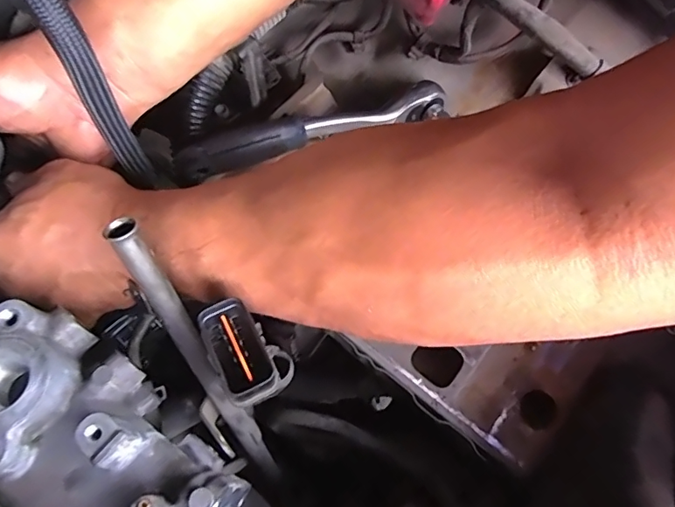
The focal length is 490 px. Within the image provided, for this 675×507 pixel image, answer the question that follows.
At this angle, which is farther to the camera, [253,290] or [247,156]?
[247,156]

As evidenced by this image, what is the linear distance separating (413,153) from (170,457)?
0.17 meters

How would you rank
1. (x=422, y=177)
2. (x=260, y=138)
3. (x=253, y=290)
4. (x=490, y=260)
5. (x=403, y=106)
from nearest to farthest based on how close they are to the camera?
(x=490, y=260) < (x=422, y=177) < (x=253, y=290) < (x=260, y=138) < (x=403, y=106)

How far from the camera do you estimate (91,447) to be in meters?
0.20

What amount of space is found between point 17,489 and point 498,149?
0.786 ft

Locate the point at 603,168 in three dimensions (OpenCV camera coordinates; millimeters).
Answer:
(77, -25, 143)

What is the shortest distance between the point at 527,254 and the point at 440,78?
0.26 metres

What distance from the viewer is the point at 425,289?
0.559 feet

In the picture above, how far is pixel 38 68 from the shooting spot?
0.911 ft

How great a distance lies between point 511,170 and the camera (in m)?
0.17

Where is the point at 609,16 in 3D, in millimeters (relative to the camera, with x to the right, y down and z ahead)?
(189, -164, 341)

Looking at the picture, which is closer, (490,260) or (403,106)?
(490,260)

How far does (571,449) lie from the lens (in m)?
0.29

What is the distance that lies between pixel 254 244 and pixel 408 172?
0.249 ft

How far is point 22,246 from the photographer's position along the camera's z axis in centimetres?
25.9

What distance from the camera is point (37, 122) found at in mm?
291

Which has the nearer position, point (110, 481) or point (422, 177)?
point (422, 177)

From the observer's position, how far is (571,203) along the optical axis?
148 millimetres

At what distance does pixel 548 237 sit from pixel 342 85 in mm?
296

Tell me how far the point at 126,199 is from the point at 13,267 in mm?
71

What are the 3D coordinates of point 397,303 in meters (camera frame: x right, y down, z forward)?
(0.022, 0.018, 0.180)

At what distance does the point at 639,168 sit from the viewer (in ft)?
0.44

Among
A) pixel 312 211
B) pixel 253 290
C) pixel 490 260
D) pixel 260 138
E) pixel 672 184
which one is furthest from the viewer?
pixel 260 138
